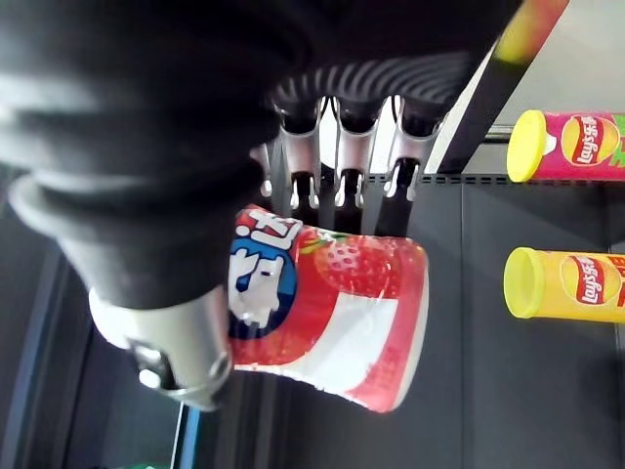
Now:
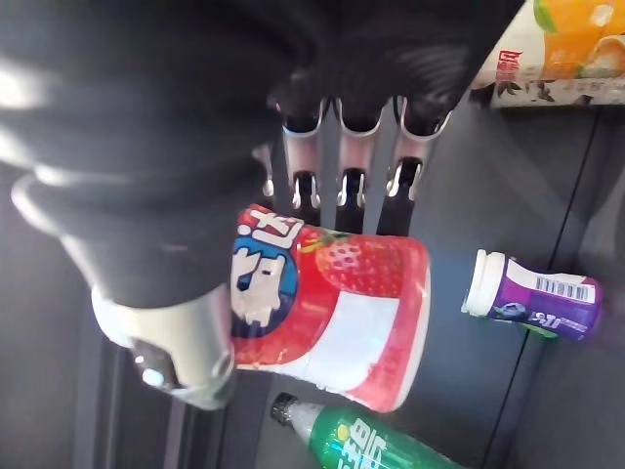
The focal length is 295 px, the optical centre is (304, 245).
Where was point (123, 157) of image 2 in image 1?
on the gripper
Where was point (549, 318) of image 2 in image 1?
hidden
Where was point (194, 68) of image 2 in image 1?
on the gripper
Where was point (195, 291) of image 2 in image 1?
on the gripper
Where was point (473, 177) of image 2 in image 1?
hidden
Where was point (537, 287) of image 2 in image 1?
hidden
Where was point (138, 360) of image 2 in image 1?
on the gripper
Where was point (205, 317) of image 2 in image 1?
on the gripper
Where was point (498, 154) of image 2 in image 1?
hidden
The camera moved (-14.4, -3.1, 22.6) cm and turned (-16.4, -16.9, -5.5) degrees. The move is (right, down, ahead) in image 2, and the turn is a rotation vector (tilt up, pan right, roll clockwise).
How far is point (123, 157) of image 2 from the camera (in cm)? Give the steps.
In image 1: it moves with the camera, so can't triangulate
Depth by eye ≈ 4.2 cm
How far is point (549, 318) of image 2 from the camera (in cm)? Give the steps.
In image 1: hidden, so can't triangulate
Depth by eye ≈ 23.0 cm
